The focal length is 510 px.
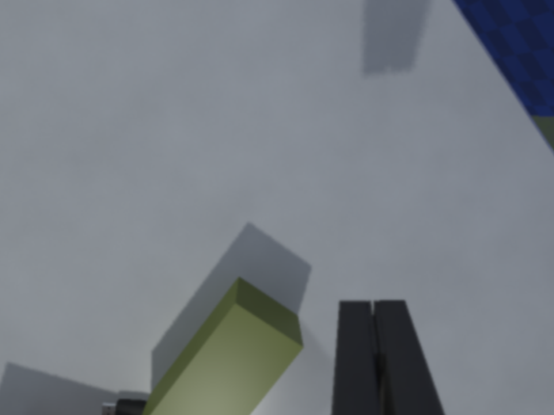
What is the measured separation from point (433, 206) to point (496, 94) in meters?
0.06

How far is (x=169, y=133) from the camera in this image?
9.71 inches

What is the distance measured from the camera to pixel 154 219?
254mm

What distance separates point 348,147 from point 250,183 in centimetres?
5.0

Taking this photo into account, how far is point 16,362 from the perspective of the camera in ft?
0.87

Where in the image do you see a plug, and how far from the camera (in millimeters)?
[124, 410], 264 millimeters

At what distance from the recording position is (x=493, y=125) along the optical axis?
0.25 m

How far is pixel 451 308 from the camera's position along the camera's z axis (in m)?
0.27

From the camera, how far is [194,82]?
0.796 feet

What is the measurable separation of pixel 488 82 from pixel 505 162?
0.04 meters

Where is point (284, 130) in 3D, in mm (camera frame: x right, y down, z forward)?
(4, -36, 248)

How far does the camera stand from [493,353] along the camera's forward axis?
274mm

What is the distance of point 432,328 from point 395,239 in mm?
56

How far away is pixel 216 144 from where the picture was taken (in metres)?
0.25

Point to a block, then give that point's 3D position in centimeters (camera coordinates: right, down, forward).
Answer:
(220, 376), at (-2.5, 7.6, 23.0)

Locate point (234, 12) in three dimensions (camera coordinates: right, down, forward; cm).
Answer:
(-1.8, -8.6, 23.8)
